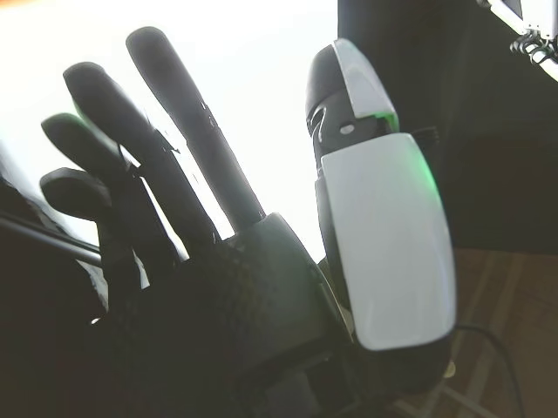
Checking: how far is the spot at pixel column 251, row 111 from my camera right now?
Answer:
467 millimetres
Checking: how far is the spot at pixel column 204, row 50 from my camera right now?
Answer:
376 millimetres
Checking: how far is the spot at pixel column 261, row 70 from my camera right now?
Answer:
443 millimetres
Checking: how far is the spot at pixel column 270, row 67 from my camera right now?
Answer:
451 millimetres
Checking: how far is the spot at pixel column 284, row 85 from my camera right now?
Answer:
485 millimetres
